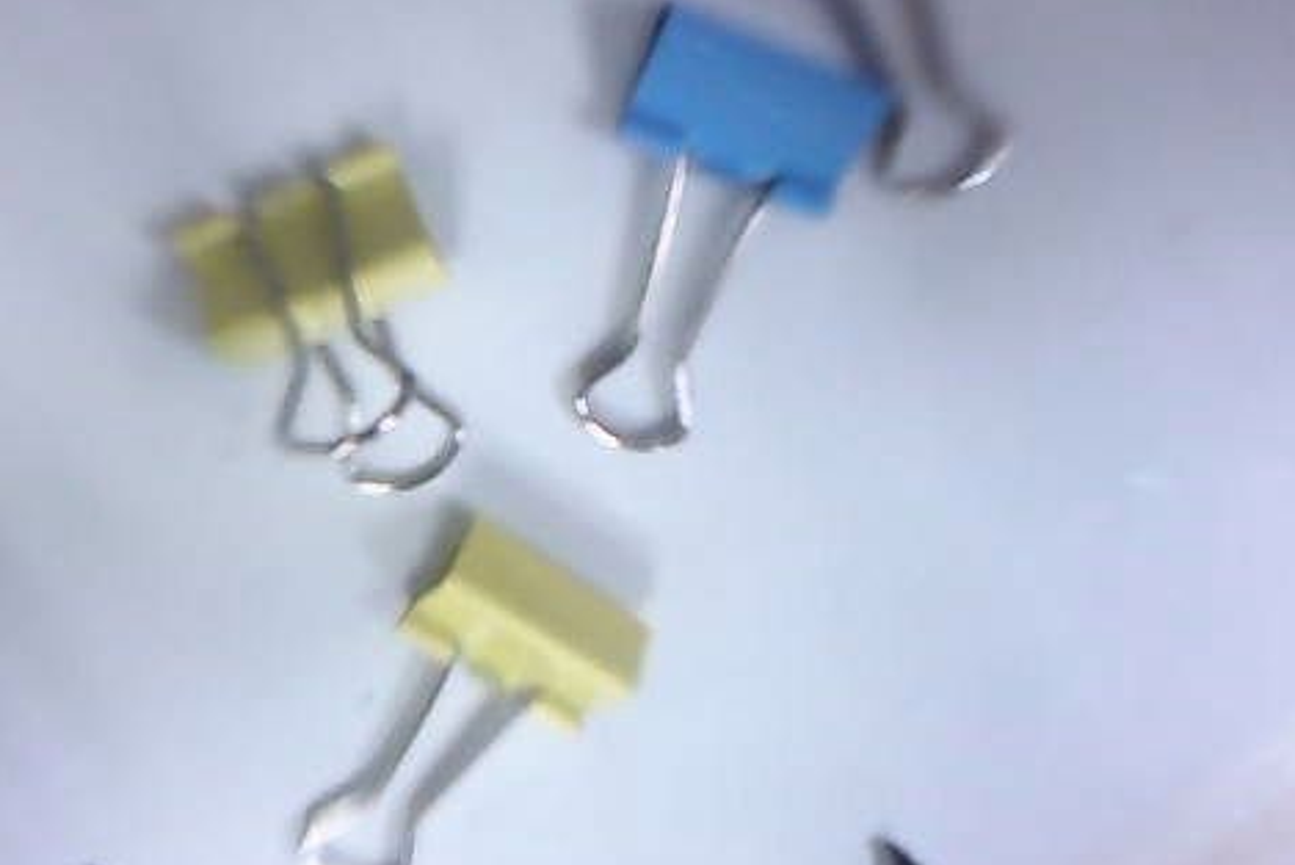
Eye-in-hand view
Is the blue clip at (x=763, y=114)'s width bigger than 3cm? no
